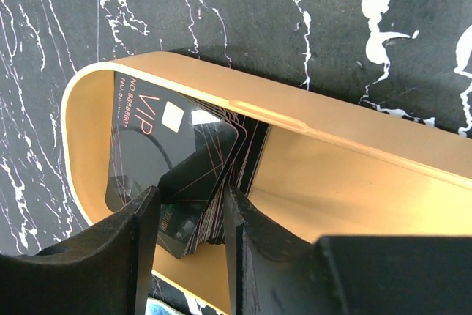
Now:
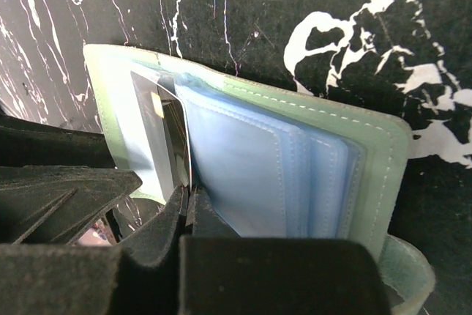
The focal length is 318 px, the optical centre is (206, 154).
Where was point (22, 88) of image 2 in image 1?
out of view
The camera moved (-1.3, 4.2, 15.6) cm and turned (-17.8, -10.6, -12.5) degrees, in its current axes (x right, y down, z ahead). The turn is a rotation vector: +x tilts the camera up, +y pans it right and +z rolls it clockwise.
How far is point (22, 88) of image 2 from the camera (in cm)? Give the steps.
Match in image 1: out of view, so can't triangulate
Estimated depth: about 37.5 cm
